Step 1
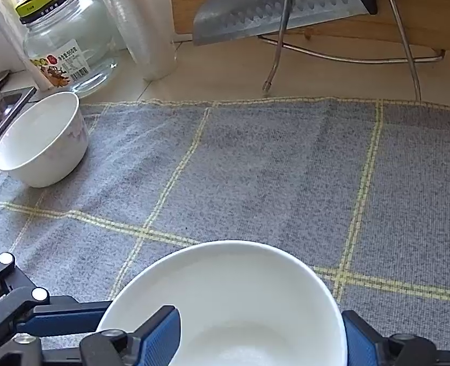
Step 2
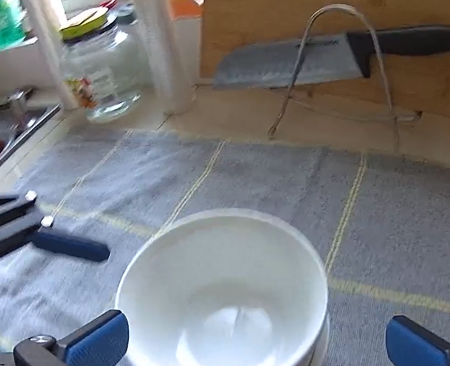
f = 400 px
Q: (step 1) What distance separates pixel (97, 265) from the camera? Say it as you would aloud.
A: Two hundred ninety-two millimetres
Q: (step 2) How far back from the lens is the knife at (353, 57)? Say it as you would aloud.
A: Three hundred fifty-seven millimetres
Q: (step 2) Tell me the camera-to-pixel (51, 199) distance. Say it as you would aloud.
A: Four hundred thirty-five millimetres
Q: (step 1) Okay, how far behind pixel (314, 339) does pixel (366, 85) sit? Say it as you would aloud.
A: Two hundred three millimetres
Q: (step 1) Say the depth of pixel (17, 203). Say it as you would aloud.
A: Three hundred eighty-four millimetres
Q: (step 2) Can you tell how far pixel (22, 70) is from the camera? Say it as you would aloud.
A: Seven hundred forty-five millimetres
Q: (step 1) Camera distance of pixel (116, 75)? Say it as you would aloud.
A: Four hundred ninety-nine millimetres
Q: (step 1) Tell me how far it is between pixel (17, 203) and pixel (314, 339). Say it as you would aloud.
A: Three hundred sixty millimetres
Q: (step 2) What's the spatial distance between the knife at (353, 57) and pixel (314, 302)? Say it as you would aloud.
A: Two hundred sixty-one millimetres
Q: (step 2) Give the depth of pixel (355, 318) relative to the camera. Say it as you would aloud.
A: Two hundred fifty-five millimetres
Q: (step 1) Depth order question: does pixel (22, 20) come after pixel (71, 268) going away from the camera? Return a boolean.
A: True
